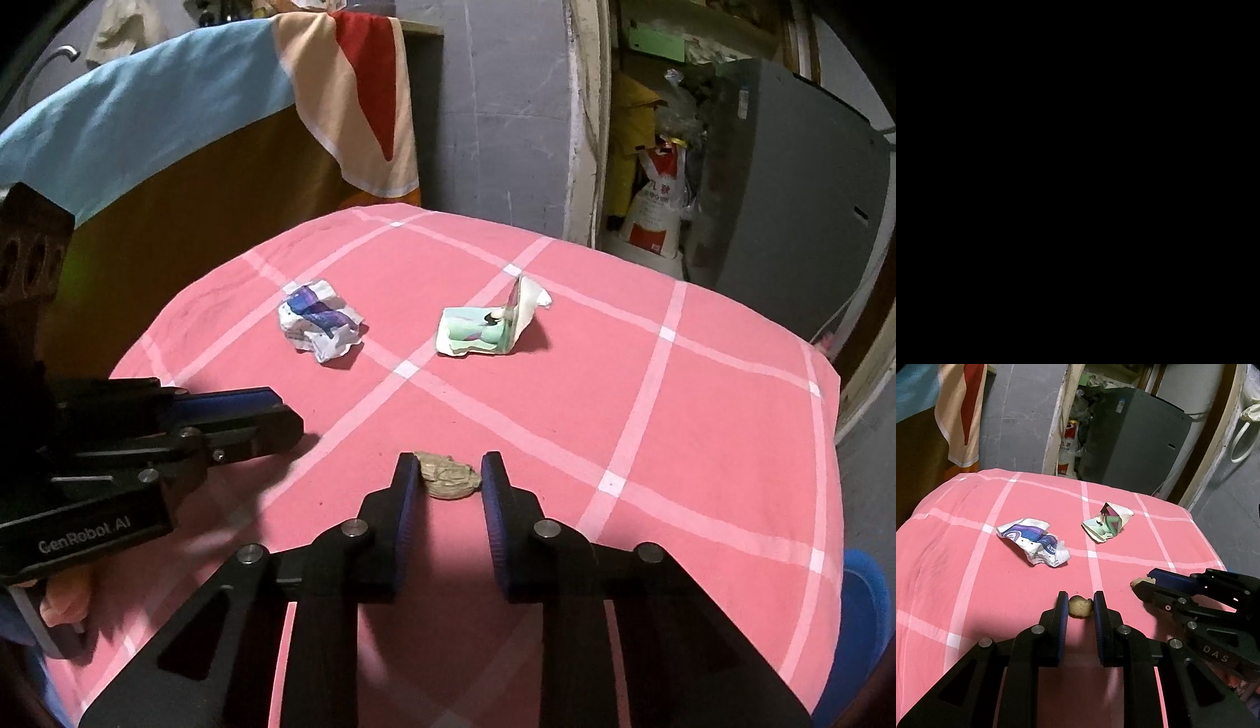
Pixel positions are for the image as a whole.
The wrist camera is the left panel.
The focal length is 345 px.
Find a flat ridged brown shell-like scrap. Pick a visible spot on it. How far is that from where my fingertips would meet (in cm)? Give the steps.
Where the fingertips would meet: at (447, 468), depth ≈ 12.9 cm
Flat ridged brown shell-like scrap: at (448, 475), depth ≈ 12.0 cm
Ahead = object depth − fingertip depth = 12.0 − 12.9 = -0.9 cm
Right of the fingertips ≈ 0.0 cm
Down from the fingertips ≈ 0.0 cm
Distance = √(ahead² + right² + down²) = √((-0.9)² + 0.0² + 0.0²) = 0.9 cm
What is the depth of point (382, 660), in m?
0.08
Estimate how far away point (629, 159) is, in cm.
102.0
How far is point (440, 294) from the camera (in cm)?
20.4
